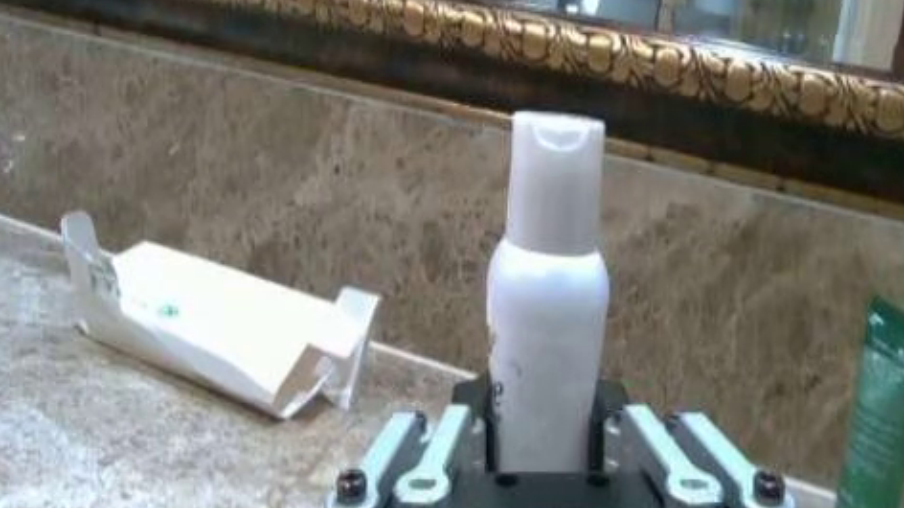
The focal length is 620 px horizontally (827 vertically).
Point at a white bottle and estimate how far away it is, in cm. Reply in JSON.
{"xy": [544, 305], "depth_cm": 17.7}
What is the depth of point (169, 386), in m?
0.326
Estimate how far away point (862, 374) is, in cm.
27.7
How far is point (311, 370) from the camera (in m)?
0.328
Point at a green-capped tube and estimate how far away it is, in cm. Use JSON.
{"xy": [883, 453], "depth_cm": 26.8}
